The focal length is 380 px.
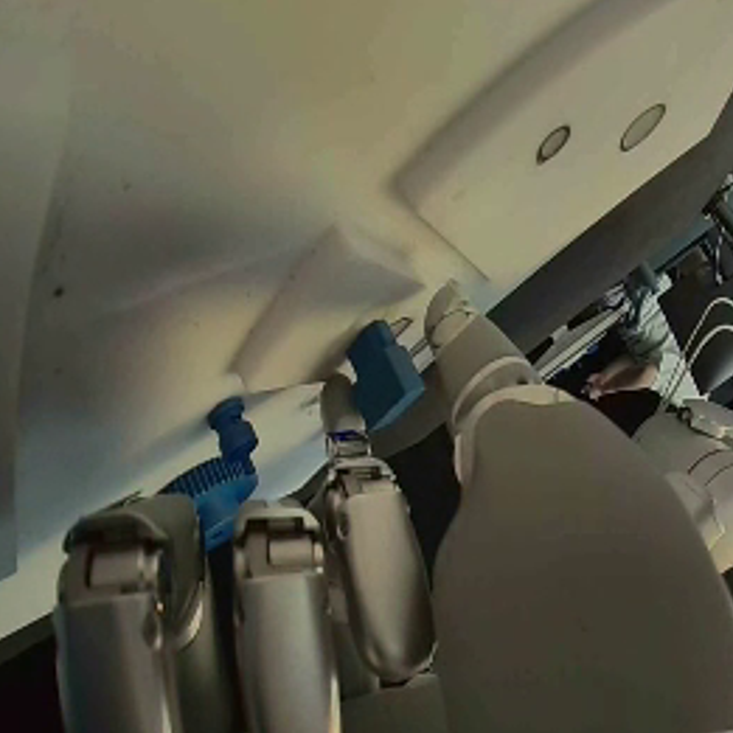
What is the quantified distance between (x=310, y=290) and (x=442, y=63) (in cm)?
5.5

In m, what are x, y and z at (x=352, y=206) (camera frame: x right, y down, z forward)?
(-0.004, -0.032, 0.095)

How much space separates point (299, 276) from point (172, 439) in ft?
0.221

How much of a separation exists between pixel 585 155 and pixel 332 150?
0.095 m

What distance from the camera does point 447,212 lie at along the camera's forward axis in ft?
0.349

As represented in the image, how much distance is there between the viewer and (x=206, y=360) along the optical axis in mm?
106

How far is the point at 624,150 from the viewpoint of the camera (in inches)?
4.92

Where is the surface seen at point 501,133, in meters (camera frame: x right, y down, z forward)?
(0.032, -0.049, 0.088)

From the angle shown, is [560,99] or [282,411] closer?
[560,99]

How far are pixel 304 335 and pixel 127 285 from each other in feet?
0.179

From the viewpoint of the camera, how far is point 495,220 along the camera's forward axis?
12.6 centimetres

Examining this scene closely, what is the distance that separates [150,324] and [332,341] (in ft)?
0.201

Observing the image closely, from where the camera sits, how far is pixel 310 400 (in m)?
0.183

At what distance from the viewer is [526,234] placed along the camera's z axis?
0.151 meters

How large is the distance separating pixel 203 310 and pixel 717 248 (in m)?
1.590

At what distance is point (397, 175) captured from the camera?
94mm

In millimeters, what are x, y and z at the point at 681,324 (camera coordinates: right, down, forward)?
(1122, -180, 1077)

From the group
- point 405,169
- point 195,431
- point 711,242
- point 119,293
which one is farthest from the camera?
point 711,242

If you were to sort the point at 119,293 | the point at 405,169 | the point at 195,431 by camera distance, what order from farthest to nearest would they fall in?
the point at 195,431, the point at 405,169, the point at 119,293

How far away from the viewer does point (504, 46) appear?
0.240 ft

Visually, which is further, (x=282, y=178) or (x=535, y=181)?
(x=535, y=181)

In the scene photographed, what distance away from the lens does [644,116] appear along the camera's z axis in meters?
0.107
